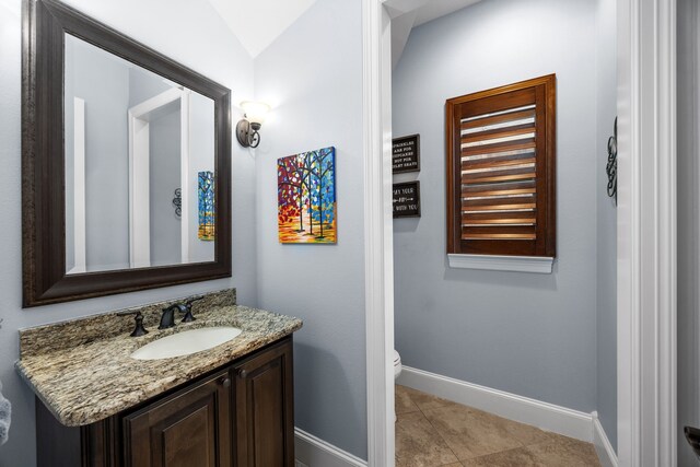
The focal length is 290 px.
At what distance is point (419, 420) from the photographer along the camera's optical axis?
2.04 meters

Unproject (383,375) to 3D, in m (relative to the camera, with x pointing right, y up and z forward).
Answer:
(0.16, -0.68, 1.41)

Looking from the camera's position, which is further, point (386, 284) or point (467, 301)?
point (467, 301)

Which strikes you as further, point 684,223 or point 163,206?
point 163,206

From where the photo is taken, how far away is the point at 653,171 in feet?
2.96

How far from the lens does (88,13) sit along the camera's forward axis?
3.92 ft

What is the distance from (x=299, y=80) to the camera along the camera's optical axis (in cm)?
168

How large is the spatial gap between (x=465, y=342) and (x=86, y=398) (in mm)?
2164

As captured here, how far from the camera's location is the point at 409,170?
2.40m

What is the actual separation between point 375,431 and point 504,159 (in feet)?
6.07

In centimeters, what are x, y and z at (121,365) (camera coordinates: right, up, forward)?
(-76, -44, 98)

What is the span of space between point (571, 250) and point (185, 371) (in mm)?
2152

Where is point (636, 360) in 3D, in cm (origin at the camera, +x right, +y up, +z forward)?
(92, -41, 94)

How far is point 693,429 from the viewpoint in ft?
2.52

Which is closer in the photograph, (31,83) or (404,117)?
(31,83)

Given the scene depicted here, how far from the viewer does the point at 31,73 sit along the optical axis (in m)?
1.06

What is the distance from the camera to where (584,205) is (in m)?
1.80

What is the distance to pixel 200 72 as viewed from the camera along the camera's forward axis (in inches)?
63.4

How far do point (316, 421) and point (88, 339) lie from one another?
3.83ft

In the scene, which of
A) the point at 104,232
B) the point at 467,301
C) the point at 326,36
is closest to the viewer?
the point at 104,232

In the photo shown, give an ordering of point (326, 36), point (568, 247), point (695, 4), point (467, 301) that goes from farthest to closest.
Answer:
point (467, 301) → point (568, 247) → point (326, 36) → point (695, 4)

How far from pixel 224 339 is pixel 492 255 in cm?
177

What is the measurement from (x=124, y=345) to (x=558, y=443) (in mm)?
2431
